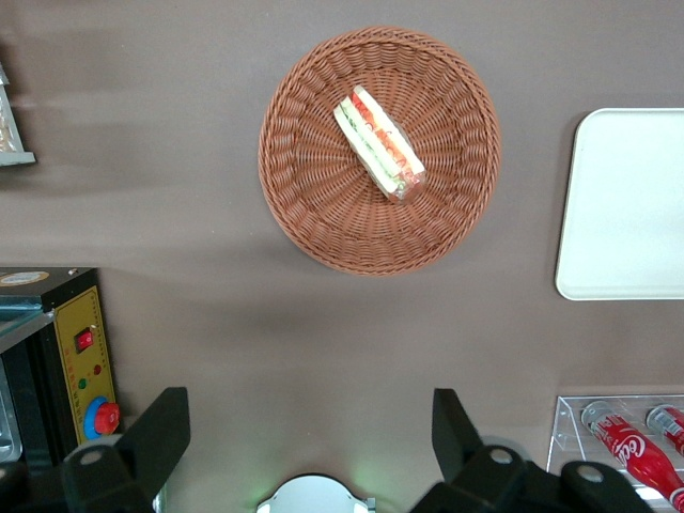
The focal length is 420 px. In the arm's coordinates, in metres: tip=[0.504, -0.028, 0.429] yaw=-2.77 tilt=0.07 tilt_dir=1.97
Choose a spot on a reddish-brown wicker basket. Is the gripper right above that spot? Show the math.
Reddish-brown wicker basket: at (311, 192)
Going straight down, the gripper lands at: (333, 228)
Error right in the image ≈ -0.028 m
Error up in the image ≈ 0.049 m
Image right, in the arm's axes = (cos(yaw), sin(yaw)) = (cos(-2.77), sin(-2.77)) = (-0.932, -0.363)
Image up, in the arm's axes = (-sin(yaw), cos(yaw)) = (0.363, -0.932)
Move = error right × image right + error up × image up = -0.028 × (-0.932, -0.363) + 0.049 × (0.363, -0.932) = (0.044, -0.036) m
Target = tip + move = (0.504, -0.028) + (0.044, -0.036) = (0.548, -0.064) m
Distance to move = √(0.044² + (-0.036)²) = 0.057 m
Lined up (within 0.02 m)? 0.057 ≥ 0.02, so no
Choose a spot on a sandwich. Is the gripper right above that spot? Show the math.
Sandwich: at (379, 144)
Going straight down, the gripper lands at: (333, 228)
Error right in the image ≈ 0.054 m
Error up in the image ≈ 0.106 m
Image right, in the arm's axes = (cos(yaw), sin(yaw)) = (cos(-2.77), sin(-2.77)) = (-0.932, -0.363)
Image up, in the arm's axes = (-sin(yaw), cos(yaw)) = (0.363, -0.932)
Move = error right × image right + error up × image up = 0.054 × (-0.932, -0.363) + 0.106 × (0.363, -0.932) = (-0.012, -0.118) m
Target = tip + move = (0.504, -0.028) + (-0.012, -0.118) = (0.492, -0.146) m
Distance to move = √((-0.012)² + (-0.118)²) = 0.119 m
Lined up (within 0.02 m)? 0.119 ≥ 0.02, so no
